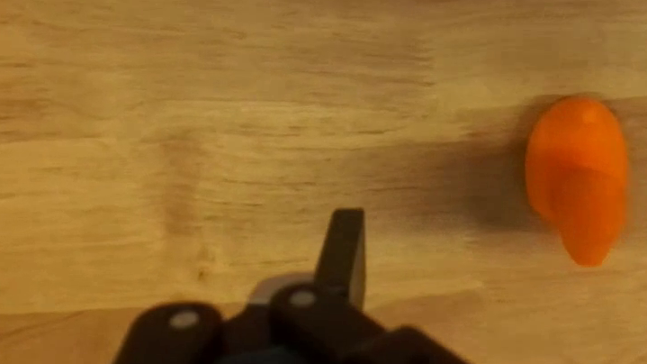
In the real world, the longest dimension of the orange duck is about 6 cm.
The orange duck is roughly 4 cm across.
The distance between the lens and the orange duck is 22 cm.
The distance from the tabletop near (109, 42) to the orange duck near (579, 173) is 18 cm.
